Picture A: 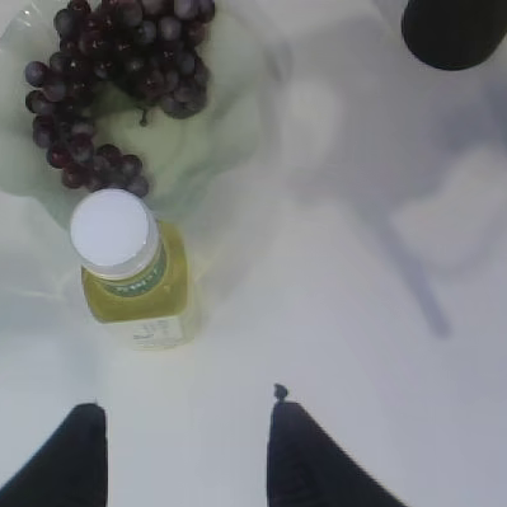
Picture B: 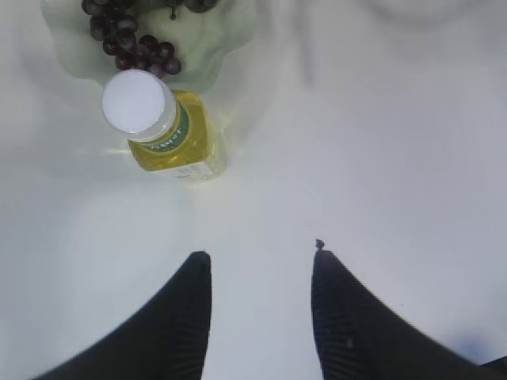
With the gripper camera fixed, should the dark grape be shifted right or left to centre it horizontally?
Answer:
right
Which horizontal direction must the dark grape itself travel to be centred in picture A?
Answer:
right
